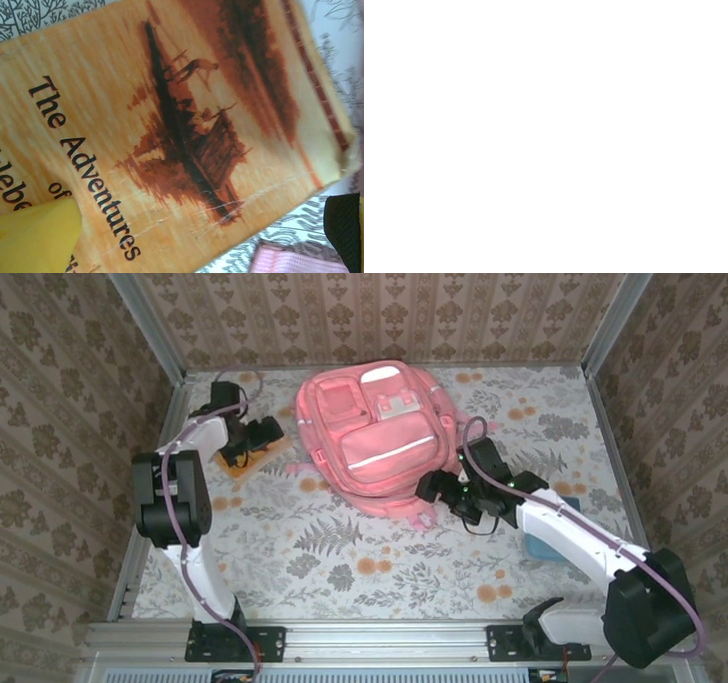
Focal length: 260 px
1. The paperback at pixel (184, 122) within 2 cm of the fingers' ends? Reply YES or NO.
NO.
